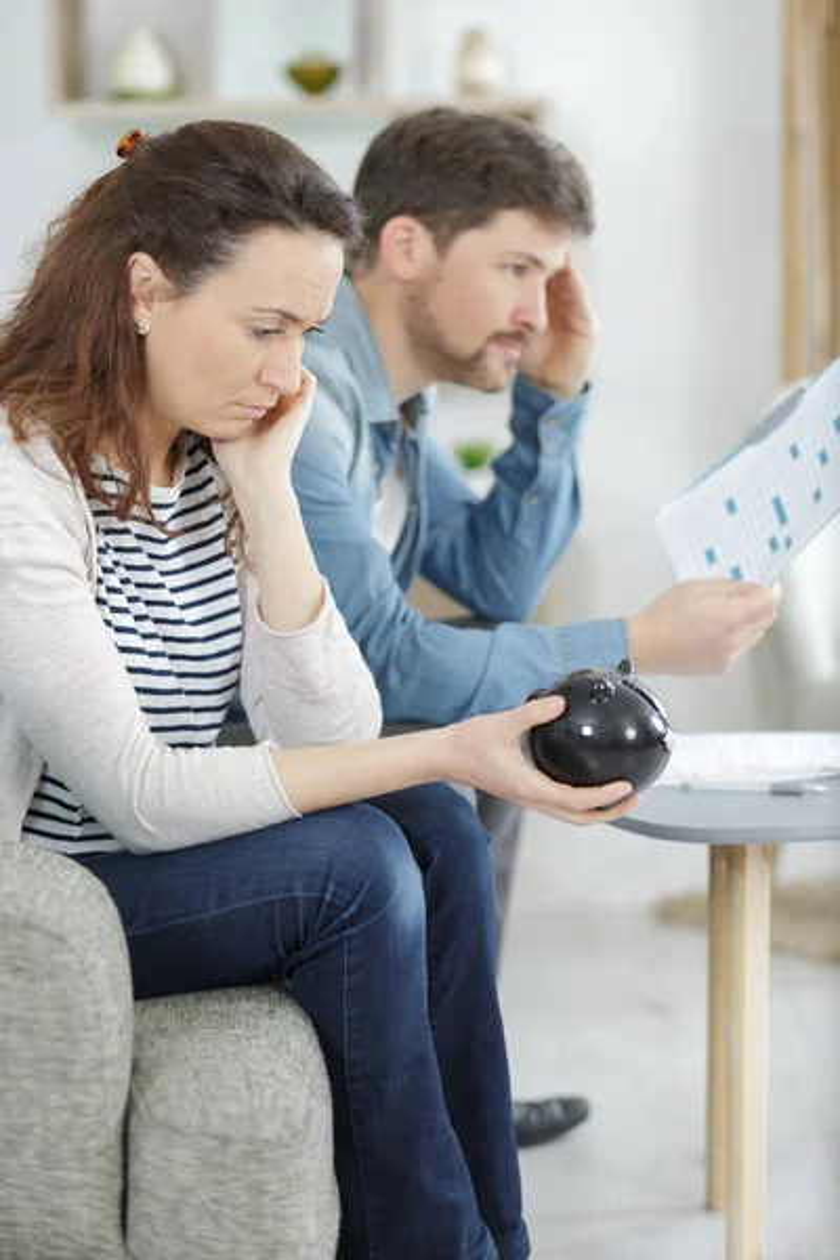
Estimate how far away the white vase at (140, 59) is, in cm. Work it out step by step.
Opposite edges: (144, 26), (144, 100)
True size ≈ 12.3 cm
Size in the image = 100 − 26 = 74 px
Focal length ≈ 3180 px
Depth = focal length × true size / size in the image = 3180 × 12.3 / 74 = 528.6 cm
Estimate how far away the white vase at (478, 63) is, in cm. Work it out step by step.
Opposite edges: (481, 27), (481, 99)
True size ≈ 11.9 cm
Size in the image = 99 − 27 = 72 px
Depth = focal length × true size / size in the image = 3180 × 11.9 / 72 = 525.6 cm
